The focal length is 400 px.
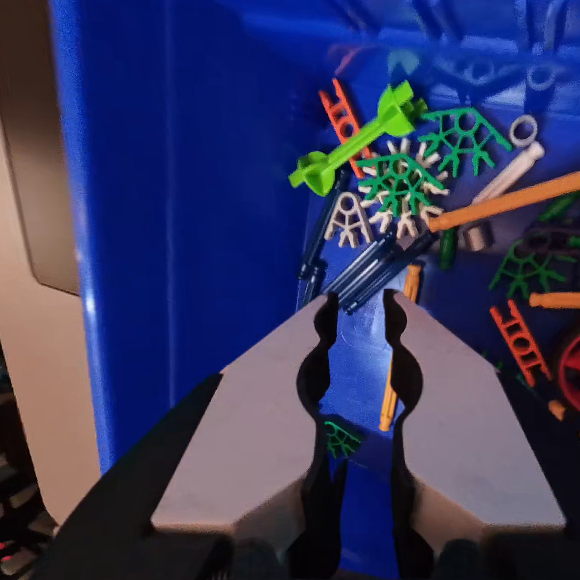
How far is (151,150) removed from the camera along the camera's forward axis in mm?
128

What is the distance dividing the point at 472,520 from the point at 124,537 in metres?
0.054

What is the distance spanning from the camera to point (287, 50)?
0.490ft

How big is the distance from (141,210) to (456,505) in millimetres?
116

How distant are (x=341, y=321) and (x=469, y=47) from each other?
0.123 metres

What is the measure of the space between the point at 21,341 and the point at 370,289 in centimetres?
32.2

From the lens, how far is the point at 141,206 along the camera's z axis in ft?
0.428

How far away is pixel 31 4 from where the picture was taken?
26.5 centimetres

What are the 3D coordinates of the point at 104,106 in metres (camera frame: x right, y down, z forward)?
(-0.044, -0.045, 0.116)

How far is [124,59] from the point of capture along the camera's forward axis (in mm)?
117

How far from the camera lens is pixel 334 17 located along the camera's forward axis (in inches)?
4.47

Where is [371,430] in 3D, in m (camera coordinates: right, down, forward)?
(0.045, 0.076, 0.201)

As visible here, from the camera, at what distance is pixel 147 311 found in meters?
0.141

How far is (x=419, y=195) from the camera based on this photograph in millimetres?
152

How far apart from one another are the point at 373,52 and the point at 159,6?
0.194 ft

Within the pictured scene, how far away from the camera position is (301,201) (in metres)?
0.188

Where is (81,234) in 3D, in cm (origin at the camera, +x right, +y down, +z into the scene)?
(-5.4, -1.4, 12.1)

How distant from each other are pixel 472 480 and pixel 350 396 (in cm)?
14.5
